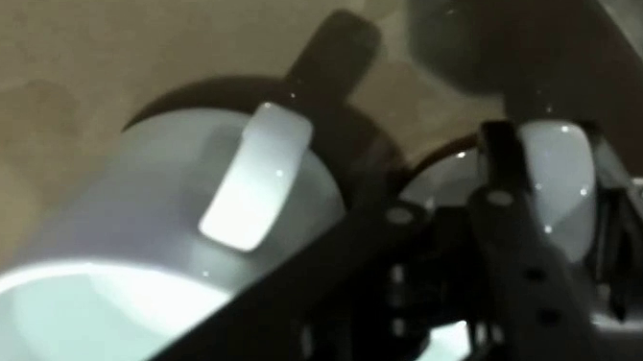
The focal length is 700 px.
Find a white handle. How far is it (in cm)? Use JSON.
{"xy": [255, 184], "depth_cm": 15.8}
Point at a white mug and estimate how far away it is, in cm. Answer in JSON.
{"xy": [166, 237], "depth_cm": 15.6}
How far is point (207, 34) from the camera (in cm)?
19.4
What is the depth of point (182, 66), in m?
0.201
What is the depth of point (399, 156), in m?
0.216
